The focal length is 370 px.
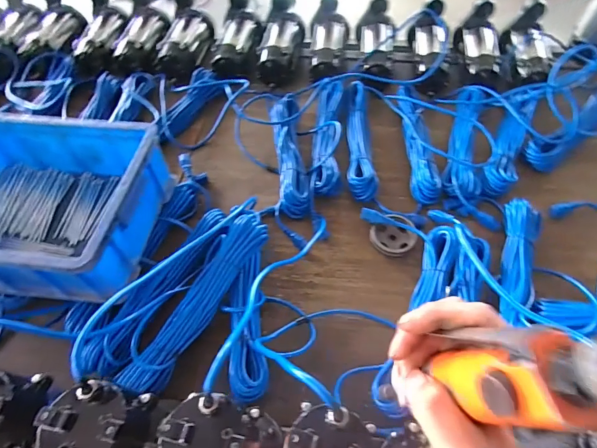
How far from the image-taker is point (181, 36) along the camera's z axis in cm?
115.3

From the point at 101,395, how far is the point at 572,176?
1.019 meters

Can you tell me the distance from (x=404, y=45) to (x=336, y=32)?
21.5cm

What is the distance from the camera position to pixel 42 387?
463mm

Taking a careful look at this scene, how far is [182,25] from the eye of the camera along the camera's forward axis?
116.6 centimetres

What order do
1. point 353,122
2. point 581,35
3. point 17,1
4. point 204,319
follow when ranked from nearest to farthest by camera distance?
point 204,319 < point 353,122 < point 581,35 < point 17,1

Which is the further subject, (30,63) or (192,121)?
(30,63)

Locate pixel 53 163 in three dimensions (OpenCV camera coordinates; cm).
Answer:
(-52.4, -12.9, 82.1)

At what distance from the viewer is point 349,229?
2.572 ft

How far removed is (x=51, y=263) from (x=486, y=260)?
70.5cm

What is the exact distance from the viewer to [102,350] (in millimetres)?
613

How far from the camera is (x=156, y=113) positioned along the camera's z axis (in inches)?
37.95

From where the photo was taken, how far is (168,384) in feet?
2.073

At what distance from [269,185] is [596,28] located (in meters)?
1.011

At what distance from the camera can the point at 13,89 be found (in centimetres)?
104.9

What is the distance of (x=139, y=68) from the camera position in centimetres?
112.8

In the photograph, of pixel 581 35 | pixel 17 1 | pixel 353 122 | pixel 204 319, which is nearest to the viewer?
pixel 204 319

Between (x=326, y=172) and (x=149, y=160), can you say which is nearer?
(x=149, y=160)

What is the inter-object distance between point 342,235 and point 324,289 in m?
0.125

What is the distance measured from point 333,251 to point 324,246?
20 millimetres

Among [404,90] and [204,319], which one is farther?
[404,90]

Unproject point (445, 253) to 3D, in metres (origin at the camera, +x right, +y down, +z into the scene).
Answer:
(0.275, 0.055, 0.678)

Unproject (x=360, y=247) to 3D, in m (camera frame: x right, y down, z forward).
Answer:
(0.127, 0.049, 0.753)
